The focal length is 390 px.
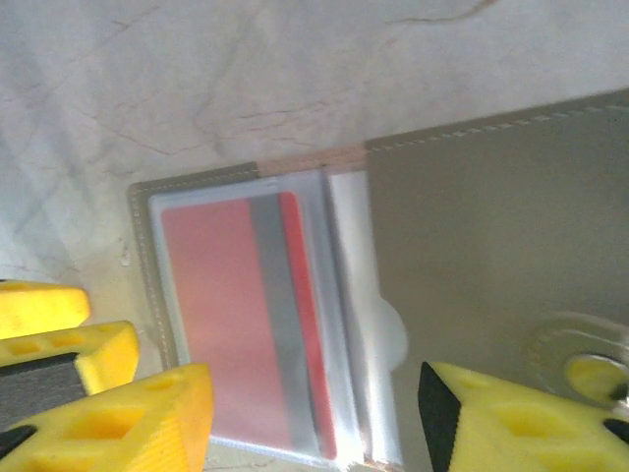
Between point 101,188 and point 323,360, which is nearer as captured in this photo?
point 323,360

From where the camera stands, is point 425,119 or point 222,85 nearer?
point 425,119

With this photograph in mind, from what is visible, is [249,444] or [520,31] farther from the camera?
[249,444]

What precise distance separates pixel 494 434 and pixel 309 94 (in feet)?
0.315

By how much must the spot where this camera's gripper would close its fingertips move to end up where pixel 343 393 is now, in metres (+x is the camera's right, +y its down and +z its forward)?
(0.010, 0.017, 0.035)

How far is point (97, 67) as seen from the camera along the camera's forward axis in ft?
0.511

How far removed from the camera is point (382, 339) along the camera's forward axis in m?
0.119

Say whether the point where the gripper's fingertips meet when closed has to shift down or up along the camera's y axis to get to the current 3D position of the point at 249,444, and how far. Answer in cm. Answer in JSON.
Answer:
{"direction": "down", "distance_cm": 4.8}

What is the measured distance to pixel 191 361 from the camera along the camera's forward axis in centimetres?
14.9

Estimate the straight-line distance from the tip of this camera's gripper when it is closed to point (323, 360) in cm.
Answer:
3.1

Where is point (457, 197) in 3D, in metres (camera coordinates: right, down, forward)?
(0.039, -0.011, 0.101)

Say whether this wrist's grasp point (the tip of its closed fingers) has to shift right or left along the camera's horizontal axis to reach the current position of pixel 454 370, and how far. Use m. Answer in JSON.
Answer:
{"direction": "right", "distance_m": 0.030}

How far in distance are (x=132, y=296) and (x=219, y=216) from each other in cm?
7.5

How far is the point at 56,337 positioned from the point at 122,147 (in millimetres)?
77

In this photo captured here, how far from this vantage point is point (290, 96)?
0.386 feet

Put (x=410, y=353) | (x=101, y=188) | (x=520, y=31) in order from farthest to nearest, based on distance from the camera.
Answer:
(x=101, y=188) → (x=410, y=353) → (x=520, y=31)

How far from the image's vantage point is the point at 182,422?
0.244 ft

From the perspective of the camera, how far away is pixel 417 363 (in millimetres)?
115

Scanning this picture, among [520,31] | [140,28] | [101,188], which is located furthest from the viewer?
[101,188]

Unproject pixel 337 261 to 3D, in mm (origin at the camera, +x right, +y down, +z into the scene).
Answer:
(9, 7, 120)

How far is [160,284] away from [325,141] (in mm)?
96

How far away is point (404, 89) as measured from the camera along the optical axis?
0.102 meters

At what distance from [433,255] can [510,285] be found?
0.020 m

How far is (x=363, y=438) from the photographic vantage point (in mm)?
128

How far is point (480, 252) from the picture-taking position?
10.1 centimetres

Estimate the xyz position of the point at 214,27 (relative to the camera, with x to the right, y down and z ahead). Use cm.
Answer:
(-3.1, -6.9, 12.6)

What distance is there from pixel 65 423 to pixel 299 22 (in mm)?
112
